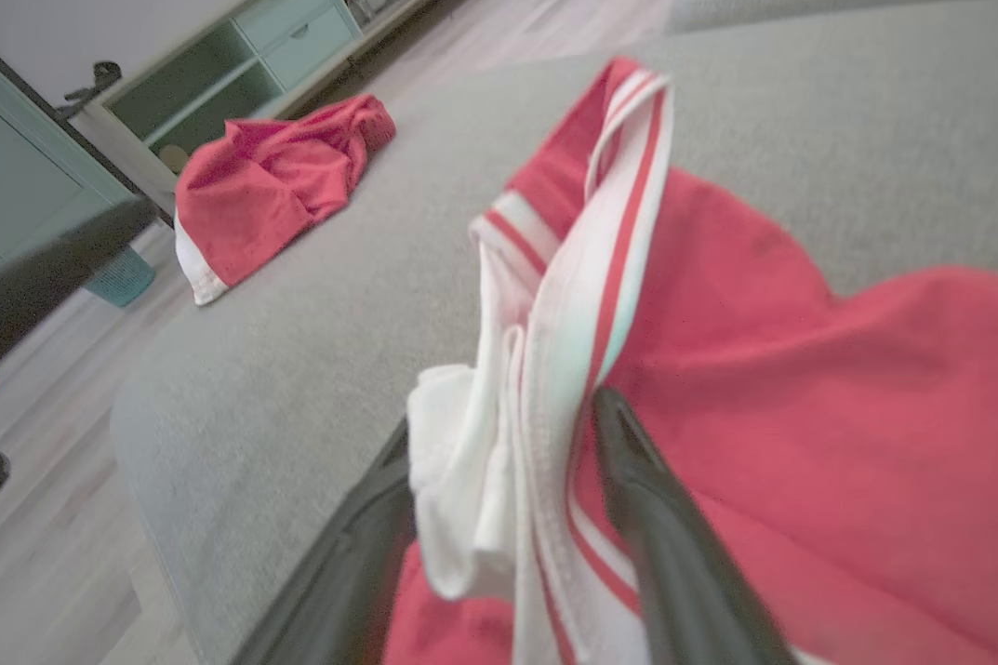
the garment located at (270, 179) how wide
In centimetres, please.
10 cm
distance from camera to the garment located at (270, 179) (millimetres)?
343 mm
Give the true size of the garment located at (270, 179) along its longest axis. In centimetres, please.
20 cm
